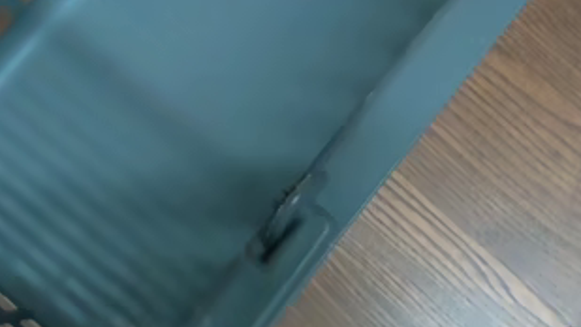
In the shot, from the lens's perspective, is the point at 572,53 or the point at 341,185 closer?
the point at 341,185

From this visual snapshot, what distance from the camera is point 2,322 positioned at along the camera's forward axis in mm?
351

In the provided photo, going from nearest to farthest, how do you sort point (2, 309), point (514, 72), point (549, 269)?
point (2, 309), point (549, 269), point (514, 72)

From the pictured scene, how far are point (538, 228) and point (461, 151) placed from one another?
0.248ft

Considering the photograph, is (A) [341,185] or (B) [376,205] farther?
(B) [376,205]

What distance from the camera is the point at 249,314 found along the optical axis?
151mm

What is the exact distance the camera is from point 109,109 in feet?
1.375

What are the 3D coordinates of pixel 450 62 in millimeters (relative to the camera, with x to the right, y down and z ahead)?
(45, -28, 170)

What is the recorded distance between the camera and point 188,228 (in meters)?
0.399

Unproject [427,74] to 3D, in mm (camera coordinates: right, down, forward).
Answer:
(38, -24, 169)

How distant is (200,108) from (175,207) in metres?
0.068

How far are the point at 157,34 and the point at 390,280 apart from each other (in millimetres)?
228

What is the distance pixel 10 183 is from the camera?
1.354ft

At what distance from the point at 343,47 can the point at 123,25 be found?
14.8 cm

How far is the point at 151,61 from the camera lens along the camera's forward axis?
0.425 metres

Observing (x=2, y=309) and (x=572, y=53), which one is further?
(x=572, y=53)

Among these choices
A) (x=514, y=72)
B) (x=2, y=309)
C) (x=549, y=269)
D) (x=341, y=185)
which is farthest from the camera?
(x=514, y=72)

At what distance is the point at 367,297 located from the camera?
1.328 feet

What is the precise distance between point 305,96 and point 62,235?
0.180 m

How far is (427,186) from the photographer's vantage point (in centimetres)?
41.9

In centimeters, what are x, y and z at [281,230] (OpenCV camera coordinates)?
(-0.2, 1.7, 15.4)

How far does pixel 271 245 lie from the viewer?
0.157 metres

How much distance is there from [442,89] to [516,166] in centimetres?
27.7
